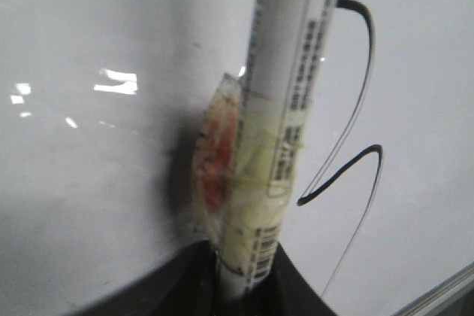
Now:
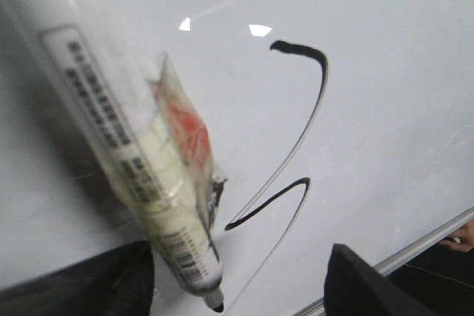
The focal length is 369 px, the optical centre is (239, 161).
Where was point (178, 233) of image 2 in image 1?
moved
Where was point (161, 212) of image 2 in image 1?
moved
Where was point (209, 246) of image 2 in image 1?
moved
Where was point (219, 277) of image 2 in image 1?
moved
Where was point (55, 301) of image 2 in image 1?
on the gripper
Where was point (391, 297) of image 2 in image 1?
on the gripper
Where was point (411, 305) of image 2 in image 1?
on the gripper
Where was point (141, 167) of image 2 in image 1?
moved
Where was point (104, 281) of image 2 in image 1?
on the gripper
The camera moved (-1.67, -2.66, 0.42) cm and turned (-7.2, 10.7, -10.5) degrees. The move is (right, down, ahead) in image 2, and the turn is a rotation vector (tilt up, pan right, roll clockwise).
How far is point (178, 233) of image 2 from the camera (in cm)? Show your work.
Same point in image 1: it moved, so can't triangulate
Depth by eye ≈ 10.0 cm
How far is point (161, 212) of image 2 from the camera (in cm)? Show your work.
Same point in image 1: it moved, so can't triangulate
Depth by eye ≈ 9.5 cm
